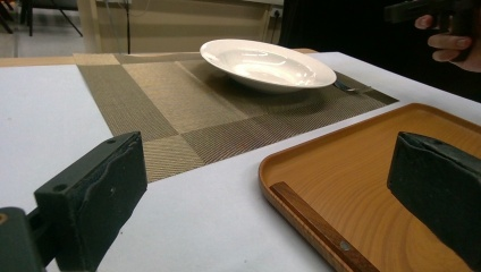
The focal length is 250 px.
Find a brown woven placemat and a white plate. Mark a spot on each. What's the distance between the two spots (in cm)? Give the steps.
Brown woven placemat: pixel (204, 119), depth ≈ 27.5 cm
White plate: pixel (269, 67), depth ≈ 44.4 cm
Offset across the image ≈ 14.0 cm
Depth offset = 44.4 - 27.5 = 16.9 cm
Distance = √(offset across the image² + depth offset²) = √(14.0² + 16.9²) = 21.9 cm
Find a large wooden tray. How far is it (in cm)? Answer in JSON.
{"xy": [322, 178], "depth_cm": 21.8}
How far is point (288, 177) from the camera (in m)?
0.212
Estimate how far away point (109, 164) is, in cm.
6.9
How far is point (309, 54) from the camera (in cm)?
63.7
